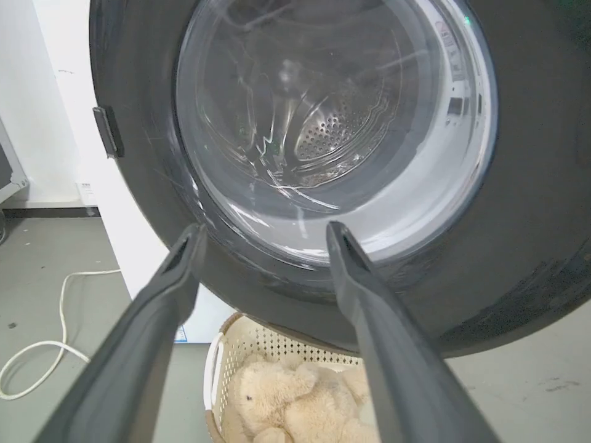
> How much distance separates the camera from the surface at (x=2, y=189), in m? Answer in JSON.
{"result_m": 0.873}
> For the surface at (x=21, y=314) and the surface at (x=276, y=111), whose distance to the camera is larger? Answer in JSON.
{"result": "surface at (x=21, y=314)"}
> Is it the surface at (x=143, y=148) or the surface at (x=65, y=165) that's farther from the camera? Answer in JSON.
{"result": "surface at (x=65, y=165)"}
